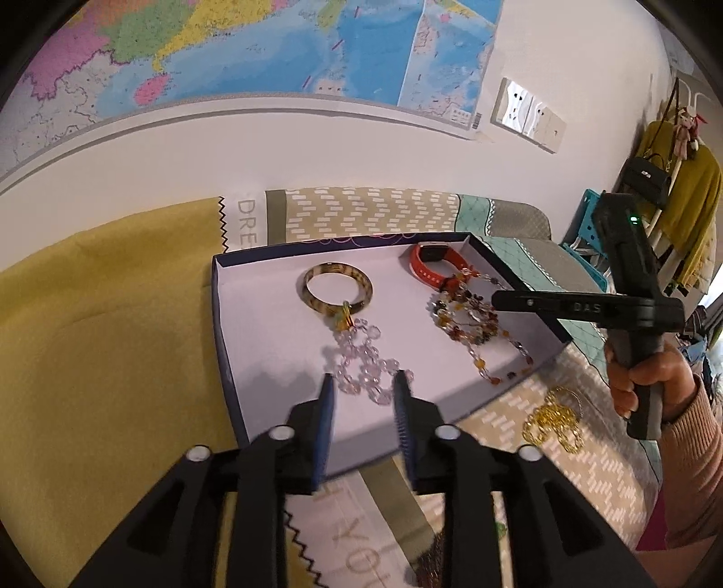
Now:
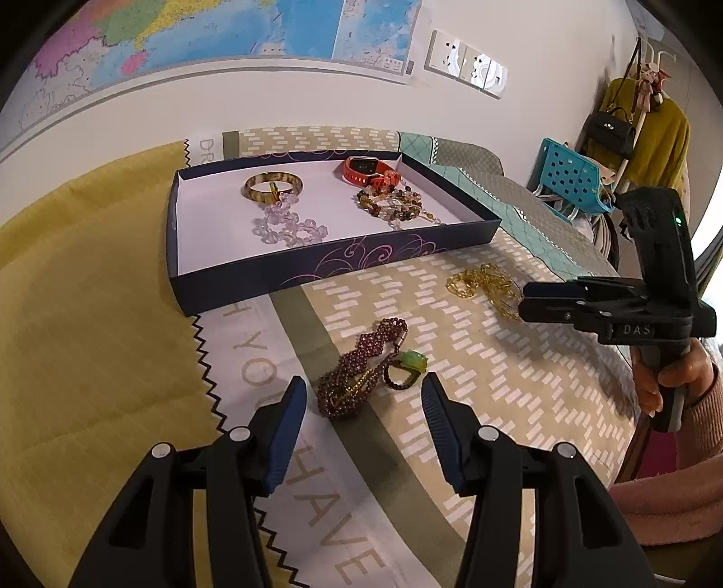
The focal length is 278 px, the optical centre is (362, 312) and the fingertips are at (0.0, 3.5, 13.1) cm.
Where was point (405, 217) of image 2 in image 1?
[484, 339]
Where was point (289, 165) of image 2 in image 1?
[353, 253]
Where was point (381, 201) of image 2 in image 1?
[458, 314]
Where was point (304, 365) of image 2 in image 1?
[403, 548]
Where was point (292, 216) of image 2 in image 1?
[371, 352]
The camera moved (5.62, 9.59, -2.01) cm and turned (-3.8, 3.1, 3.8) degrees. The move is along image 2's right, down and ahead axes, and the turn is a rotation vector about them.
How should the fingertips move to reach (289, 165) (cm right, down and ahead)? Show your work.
Same point in image 1: (353, 253)
Lens distortion: too large to triangulate
Depth ≈ 28.3 cm
Right of the camera ≈ -8.4 cm
Down from the camera ≈ -17.1 cm
Offset = (right, down, depth) − fingertips = (-8.4, -17.1, 28.3) − (0.0, 3.5, 13.1) = (-8.4, -20.6, 15.2) cm
Would the fingertips close on that exact spot? no
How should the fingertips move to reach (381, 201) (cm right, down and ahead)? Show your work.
Same point in image 1: (458, 314)
Lens distortion: too large to triangulate
Depth ≈ 27.5 cm
Right of the camera ≈ 2.0 cm
Down from the camera ≈ -11.7 cm
Offset = (right, down, depth) − fingertips = (2.0, -11.7, 27.5) − (0.0, 3.5, 13.1) = (2.0, -15.2, 14.4) cm
Would the fingertips close on that exact spot? no
